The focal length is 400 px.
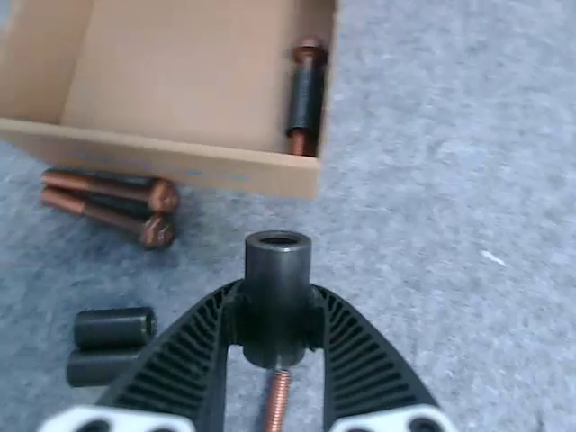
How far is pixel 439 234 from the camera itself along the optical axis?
0.219 m

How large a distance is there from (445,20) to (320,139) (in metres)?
0.135

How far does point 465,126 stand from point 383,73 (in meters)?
0.057

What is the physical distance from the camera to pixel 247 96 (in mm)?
236

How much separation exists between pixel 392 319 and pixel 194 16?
0.212 metres

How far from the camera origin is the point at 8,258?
21.7 cm

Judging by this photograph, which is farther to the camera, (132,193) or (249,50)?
(249,50)

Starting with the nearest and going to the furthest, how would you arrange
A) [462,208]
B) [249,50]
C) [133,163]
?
[133,163], [462,208], [249,50]

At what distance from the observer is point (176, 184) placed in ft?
0.740

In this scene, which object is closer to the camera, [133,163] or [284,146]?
[133,163]

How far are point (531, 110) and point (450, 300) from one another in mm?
121

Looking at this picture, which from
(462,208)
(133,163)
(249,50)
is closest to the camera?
(133,163)

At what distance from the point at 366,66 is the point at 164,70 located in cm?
12.0

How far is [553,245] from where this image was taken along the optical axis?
21.7cm

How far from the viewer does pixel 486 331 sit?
0.208 m

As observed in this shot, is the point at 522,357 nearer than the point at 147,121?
Yes

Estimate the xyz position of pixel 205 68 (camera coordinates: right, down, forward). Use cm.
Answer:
(-5.5, -8.7, 24.1)

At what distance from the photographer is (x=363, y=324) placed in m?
0.104

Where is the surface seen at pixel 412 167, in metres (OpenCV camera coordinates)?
(0.064, -0.027, 0.228)

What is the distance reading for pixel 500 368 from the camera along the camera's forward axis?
20.4 cm

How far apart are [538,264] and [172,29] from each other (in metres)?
0.248

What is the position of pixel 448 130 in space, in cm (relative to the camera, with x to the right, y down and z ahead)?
(8.6, -4.9, 23.3)

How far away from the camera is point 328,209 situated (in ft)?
0.731
